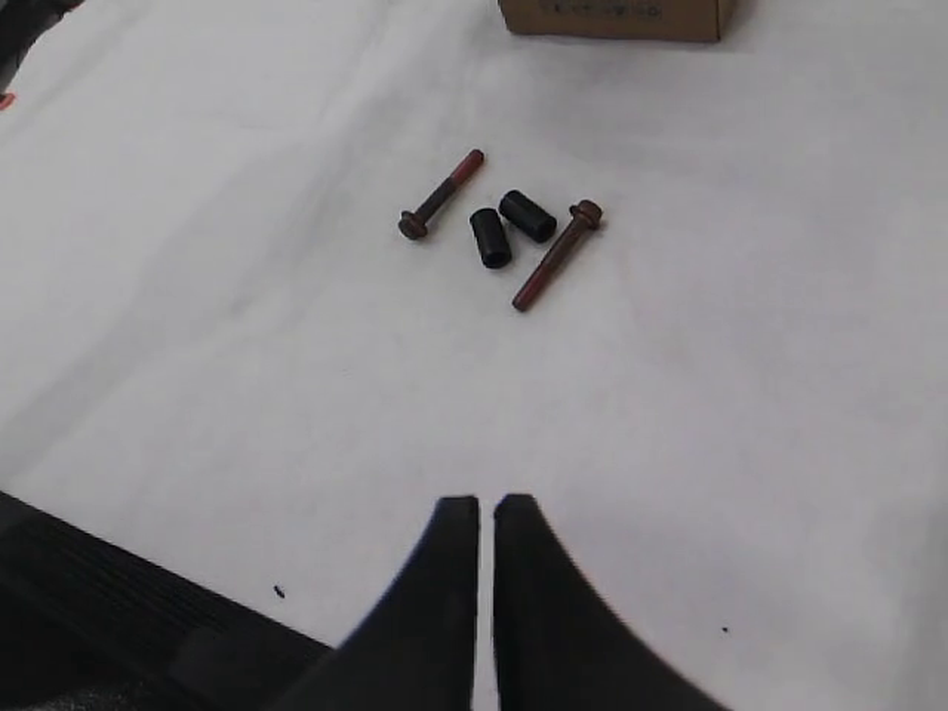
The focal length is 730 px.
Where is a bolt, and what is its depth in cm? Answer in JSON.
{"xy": [412, 222], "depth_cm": 45.5}
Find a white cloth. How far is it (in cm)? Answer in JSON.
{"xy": [252, 381], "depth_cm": 45.2}
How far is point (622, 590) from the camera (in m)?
0.33
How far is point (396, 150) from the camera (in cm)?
50.8
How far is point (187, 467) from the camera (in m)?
0.44
